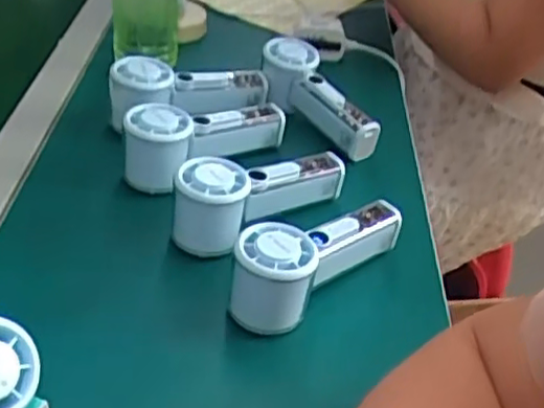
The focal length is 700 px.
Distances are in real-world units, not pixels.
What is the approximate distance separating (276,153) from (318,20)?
22.1 cm

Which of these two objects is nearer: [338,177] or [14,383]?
[14,383]

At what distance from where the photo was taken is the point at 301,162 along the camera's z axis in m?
0.576

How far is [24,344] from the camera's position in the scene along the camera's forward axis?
1.283 ft

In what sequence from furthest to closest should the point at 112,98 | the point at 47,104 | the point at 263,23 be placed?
the point at 263,23 → the point at 47,104 → the point at 112,98

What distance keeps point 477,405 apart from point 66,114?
0.442 meters

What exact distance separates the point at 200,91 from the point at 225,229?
7.31 inches

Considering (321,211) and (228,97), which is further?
(228,97)

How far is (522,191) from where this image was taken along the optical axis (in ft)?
3.114

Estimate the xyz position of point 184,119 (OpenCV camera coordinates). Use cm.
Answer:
(-7.2, -6.9, 58.2)

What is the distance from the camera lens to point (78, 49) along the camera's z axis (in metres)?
0.802

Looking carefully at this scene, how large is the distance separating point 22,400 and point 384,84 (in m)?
0.699

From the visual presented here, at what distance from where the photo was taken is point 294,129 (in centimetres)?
68.8

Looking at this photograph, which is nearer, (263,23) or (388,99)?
(263,23)

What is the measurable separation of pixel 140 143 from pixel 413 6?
20.40 inches

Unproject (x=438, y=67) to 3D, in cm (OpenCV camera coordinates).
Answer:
(23.1, -18.9, 96.3)

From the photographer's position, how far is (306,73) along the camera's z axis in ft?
2.259

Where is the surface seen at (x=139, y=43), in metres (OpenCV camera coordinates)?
(-0.135, -0.164, 0.723)

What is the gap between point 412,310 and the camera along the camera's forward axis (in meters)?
0.643

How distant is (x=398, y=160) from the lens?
2.179ft

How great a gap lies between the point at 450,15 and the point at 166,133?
21.90 inches

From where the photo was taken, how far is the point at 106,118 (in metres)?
0.658

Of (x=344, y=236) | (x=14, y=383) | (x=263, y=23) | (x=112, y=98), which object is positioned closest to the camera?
(x=14, y=383)
